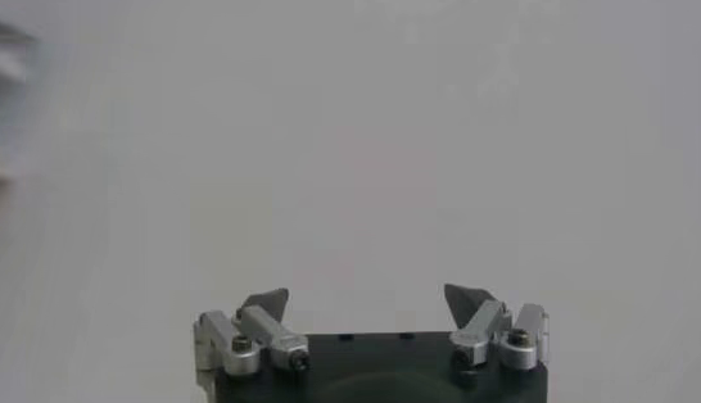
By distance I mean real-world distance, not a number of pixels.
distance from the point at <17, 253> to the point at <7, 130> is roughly 28.4 cm
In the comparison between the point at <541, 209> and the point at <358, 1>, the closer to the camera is the point at <541, 209>.
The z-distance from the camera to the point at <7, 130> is 79.2 cm.
